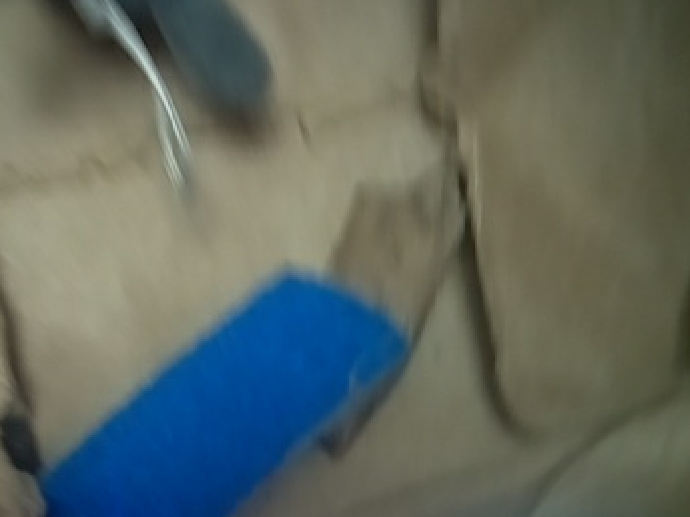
Input: Tell me the distance from the viewpoint to the spot at pixel [312, 500]. Answer in a sentence.
Output: The distance between the lens and the spot at pixel [312, 500] is 14.3cm.
Input: What distance separates the blue sponge at [222, 426] from the camera? Answer in a sentence.
Output: The blue sponge at [222, 426] appears at a camera distance of 11.1cm.
Input: Estimate depth: the spot at pixel [138, 134]. Answer in a sentence.
Output: In this image, the depth of the spot at pixel [138, 134] is roughly 14.0cm.
Input: The spot at pixel [20, 118] is it farther from camera than the spot at pixel [637, 286]?
Output: No.
Input: How far off is the spot at pixel [300, 4] from the blue sponge at [222, 426]? Answer in a sentence.
Output: Going straight from the blue sponge at [222, 426] to the spot at pixel [300, 4] covers 9.4cm.
Input: Report the point-to-point distance between the spot at pixel [326, 274] and the spot at pixel [20, 118]. Answer in a sentence.
Output: The straight-line distance between the spot at pixel [326, 274] and the spot at pixel [20, 118] is 7.3cm.
